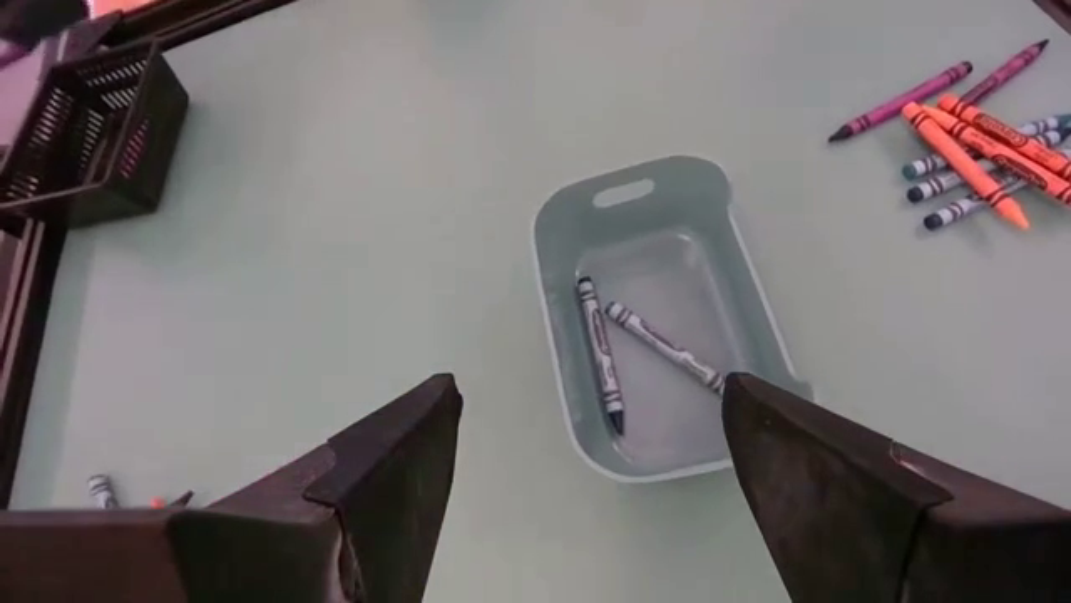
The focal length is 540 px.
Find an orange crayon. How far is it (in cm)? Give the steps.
Position in the image: (1006, 206)
Edge pixels: (905, 106), (1026, 227)
Apparent size = √((1026 - 905)² + (227 - 106)²) = 171 px
True size ≈ 9.2 cm
Depth = focal length × true size / apparent size = 540 × 9.2 / 171 = 29.1 cm
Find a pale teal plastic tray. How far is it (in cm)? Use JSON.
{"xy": [656, 245], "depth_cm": 32.2}
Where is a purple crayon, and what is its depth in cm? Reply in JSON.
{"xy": [954, 74], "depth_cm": 32.1}
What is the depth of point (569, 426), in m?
0.23
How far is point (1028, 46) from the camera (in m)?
0.32
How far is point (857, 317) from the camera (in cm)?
28.4
